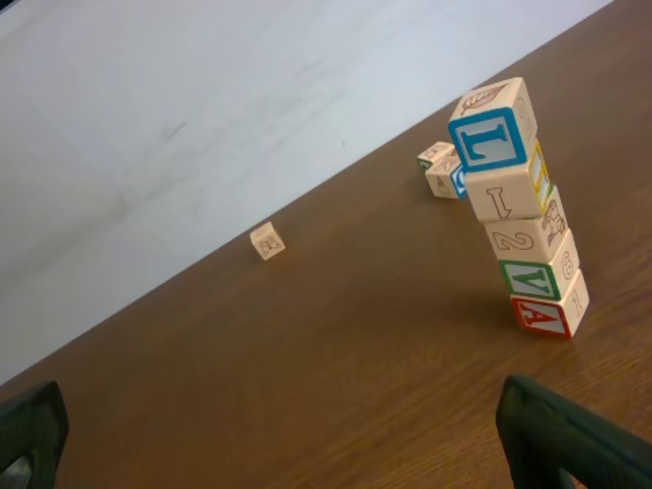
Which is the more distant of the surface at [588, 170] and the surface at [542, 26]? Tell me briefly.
It's the surface at [542, 26].
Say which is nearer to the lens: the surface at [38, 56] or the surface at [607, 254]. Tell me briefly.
The surface at [607, 254] is nearer the lens.
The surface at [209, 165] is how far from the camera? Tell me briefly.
59 cm.
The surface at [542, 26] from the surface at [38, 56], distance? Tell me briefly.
65 cm or so.
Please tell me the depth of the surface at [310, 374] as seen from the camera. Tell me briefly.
It's roughly 35 cm from the lens.
